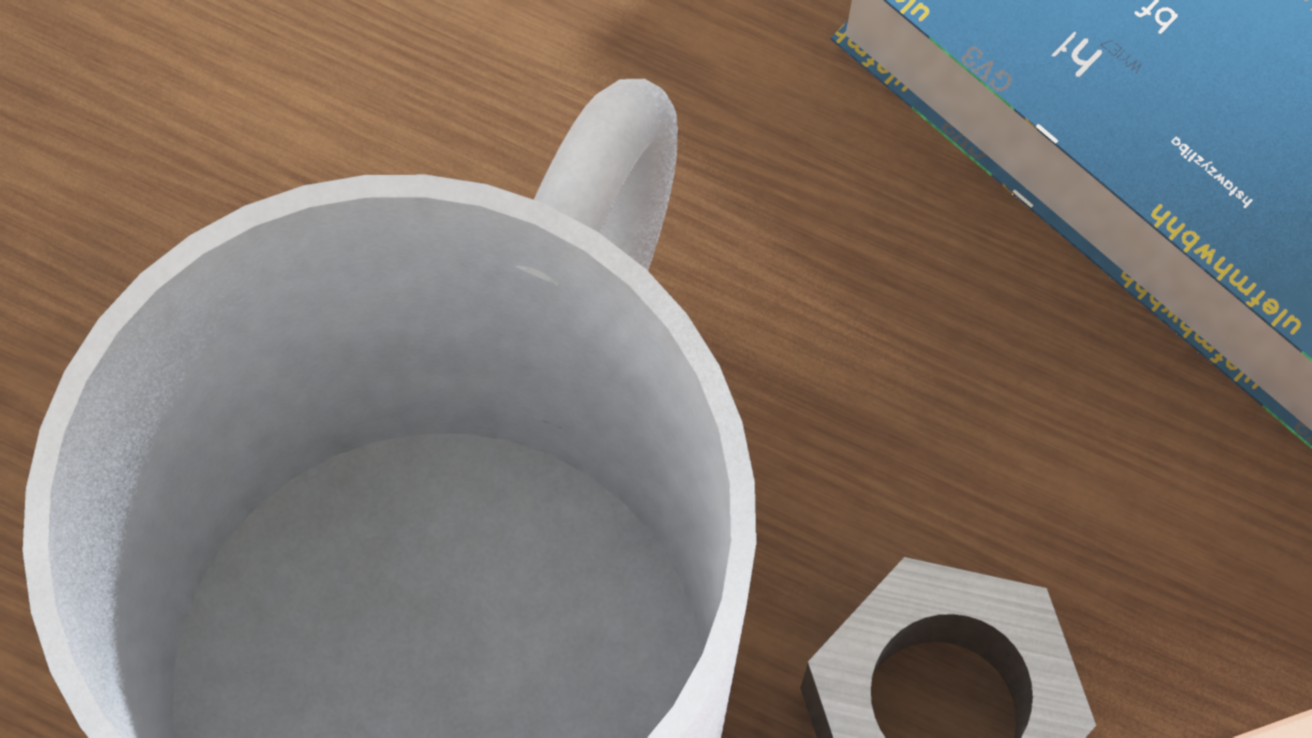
what is distance between the surface at (805,308) and the mug @ (403,468)
approx 7.1 cm
Tell me the distance from the camera to the surface at (1250,93).
47.4 cm or so.
Compute the depth of the mug @ (403,468) in camera coordinates.
About 48.0 cm.
Give me the range from the camera to the surface at (221,38).
The surface at (221,38) sits about 50.7 cm away.
From the surface at (1226,69), how far is the surface at (1250,93)?
It comes to 0.5 cm.
Let me know the depth of the surface at (805,308).
The surface at (805,308) sits about 49.4 cm away.
What's the camera depth reading for the surface at (1226,69)?
The camera is 47.5 cm from the surface at (1226,69).
i need the depth for the surface at (1080,175)
About 47.9 cm.
